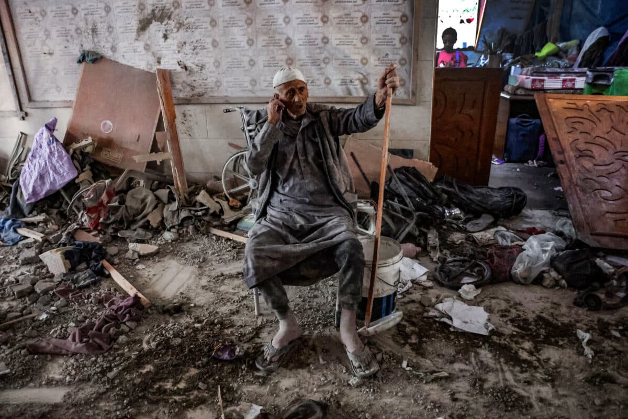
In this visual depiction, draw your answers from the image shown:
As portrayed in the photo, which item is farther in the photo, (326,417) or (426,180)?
(426,180)

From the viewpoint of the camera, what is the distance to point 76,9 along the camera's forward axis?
471cm

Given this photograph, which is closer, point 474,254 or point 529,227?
point 474,254

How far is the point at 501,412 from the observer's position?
6.63 feet

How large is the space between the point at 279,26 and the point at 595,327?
153 inches

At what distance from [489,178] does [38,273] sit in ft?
17.7

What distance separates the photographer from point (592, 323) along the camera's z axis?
106 inches

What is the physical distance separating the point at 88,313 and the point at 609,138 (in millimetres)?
4790

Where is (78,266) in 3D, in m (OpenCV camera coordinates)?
(-2.02, 0.49, 3.55)

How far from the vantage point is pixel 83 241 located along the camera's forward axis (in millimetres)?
4066

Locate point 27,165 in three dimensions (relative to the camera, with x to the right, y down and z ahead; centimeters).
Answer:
(-331, -51, 479)

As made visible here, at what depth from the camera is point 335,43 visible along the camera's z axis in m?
4.35

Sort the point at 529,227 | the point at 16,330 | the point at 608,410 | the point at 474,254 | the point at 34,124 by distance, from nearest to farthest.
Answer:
the point at 608,410 < the point at 16,330 < the point at 474,254 < the point at 529,227 < the point at 34,124

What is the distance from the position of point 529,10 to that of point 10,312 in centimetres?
1045

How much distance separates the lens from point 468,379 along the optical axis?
7.36ft

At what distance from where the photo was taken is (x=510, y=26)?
9.16 meters

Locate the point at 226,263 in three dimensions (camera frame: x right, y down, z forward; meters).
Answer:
(-0.79, 0.49, 3.71)

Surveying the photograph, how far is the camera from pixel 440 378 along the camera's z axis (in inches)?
88.7

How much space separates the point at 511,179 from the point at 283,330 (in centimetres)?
482

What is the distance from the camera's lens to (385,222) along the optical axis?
3.90 m

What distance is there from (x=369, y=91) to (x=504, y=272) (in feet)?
7.58

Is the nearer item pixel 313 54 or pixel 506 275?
pixel 506 275

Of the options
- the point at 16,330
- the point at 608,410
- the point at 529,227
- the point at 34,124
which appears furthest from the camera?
the point at 34,124
